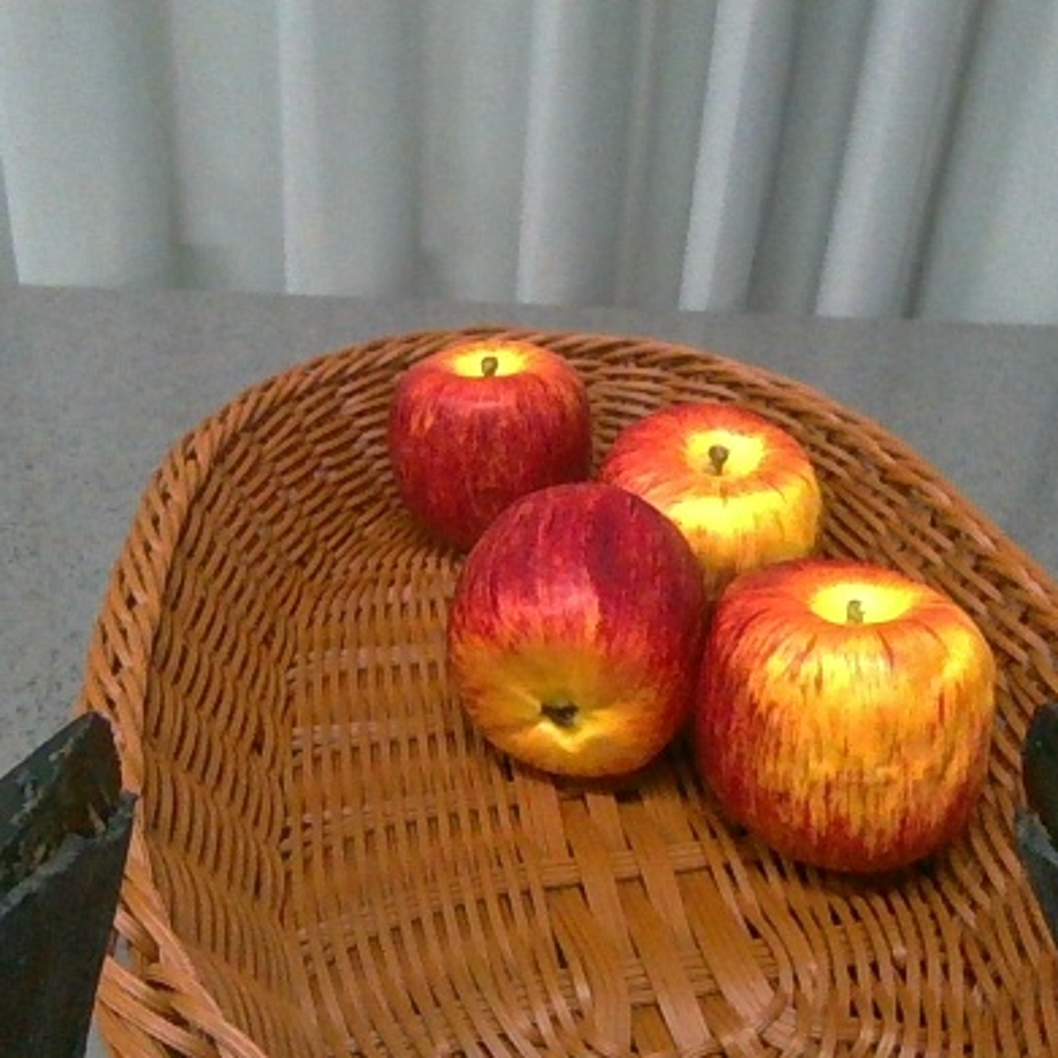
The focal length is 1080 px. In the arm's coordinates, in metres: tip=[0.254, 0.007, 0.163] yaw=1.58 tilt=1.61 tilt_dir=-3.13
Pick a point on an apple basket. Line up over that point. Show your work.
Apple basket: at (212, 645)
Where the gripper would land: below the picture
Offset right in the picture ≈ -0.070 m
Offset up in the picture ≈ 0.161 m
Picture right, in the arm's axes = (cos(yaw), sin(yaw)) = (cos(1.58), sin(1.58)) = (-0.009, 1.000)
Picture up, in the arm's axes = (-sin(yaw), cos(yaw)) = (-1.000, -0.009)
Move = offset right * picture right + offset up * picture up = -0.070 * (-0.009, 1.000) + 0.161 * (-1.000, -0.009) = (-0.160, -0.071) m
Target = tip + move = (0.254, 0.007) + (-0.160, -0.071) = (0.094, -0.064) m
Distance to move = sqrt((-0.160)^2 + (-0.071)^2) = 0.175 m
Lined up before moving (within 0.02 m)? 0.175 >= 0.02, so no
